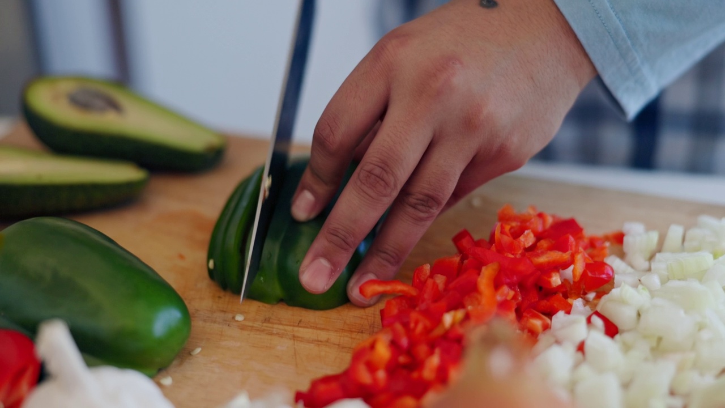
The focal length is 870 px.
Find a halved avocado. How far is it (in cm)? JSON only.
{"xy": [116, 126], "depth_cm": 52.2}
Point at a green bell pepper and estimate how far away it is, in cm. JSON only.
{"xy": [274, 247], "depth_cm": 40.0}
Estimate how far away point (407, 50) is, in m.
0.379
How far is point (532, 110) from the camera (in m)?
0.396
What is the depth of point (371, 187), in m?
0.377
